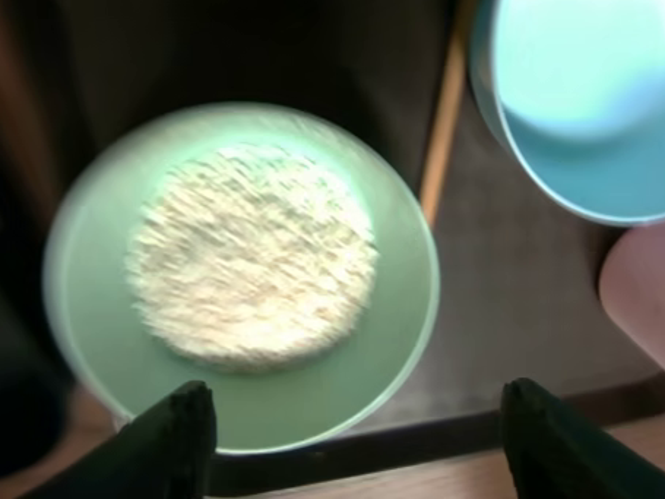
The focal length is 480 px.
When laying out callouts, which side of the rice, left or right, is nearer the gripper? Format: JSON
Answer:
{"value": "right"}
Which way, left or right, should a helper shove the rice, as seen by the camera, so the gap between it and the gripper shrinks? Format: JSON
Answer:
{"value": "right"}
